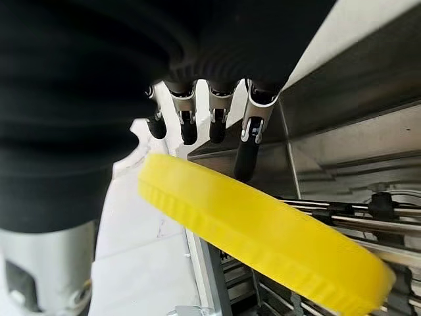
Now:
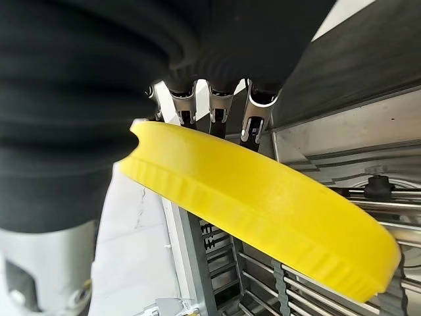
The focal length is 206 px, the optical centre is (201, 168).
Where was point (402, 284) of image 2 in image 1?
[411, 301]
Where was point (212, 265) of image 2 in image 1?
[228, 275]
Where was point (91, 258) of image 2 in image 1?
on the gripper
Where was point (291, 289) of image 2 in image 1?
[307, 302]
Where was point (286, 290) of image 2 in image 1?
[301, 303]
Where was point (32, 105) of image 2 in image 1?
on the gripper
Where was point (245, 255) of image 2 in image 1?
hidden
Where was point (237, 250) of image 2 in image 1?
hidden
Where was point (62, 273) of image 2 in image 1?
on the gripper
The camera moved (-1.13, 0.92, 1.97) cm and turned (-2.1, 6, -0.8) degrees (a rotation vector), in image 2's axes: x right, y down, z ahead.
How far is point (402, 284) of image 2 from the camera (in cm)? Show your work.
In image 1: (411, 301)
Lens distortion: small
With the camera's turn undone = (411, 301) rotated by (2.1, -6, 0.8) degrees = (366, 282)
Shift in x = 366 - 402 = -36 px
Pixels from centre = 366 - 201 = 165 px
Depth = (focal length * move right - pixels from centre * move ahead) / shift = (206 * (-1.13) - 165 * 1.97) / (-36) = (-232.78 - 325.05) / (-36) = -557.83 / (-36) = 15.5 cm
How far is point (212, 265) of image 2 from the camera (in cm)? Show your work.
In image 1: (228, 275)
Lens distortion: small
With the camera's turn undone = (228, 275) rotated by (2.1, -6, 0.8) degrees = (205, 265)
Shift in x = 205 - 212 = -7 px, too small to triangulate
Depth: about 31.3 cm
